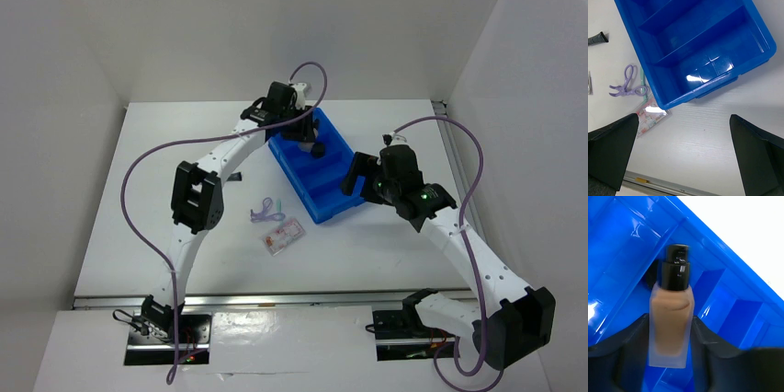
Depth reading at the beige black-capped bottle at pixel [671, 323] in cm? A rough figure will do. Just the number.
Answer:
13
Do you think the spot at pixel [632, 336] or the spot at pixel [728, 223] is closer to the camera?
Answer:
spot at pixel [632, 336]
ok so the spot at pixel [745, 281] and the spot at pixel [715, 222], which one is further away from the camera in this shot
Answer:
spot at pixel [715, 222]
Find out if the spot at pixel [628, 341] is farther than 5cm from the camera
True or false?
Answer:
True
what is distance of the spot at pixel [630, 243] to the camera
Give it in cm. A rough figure will do. Just the number.
Answer:
23
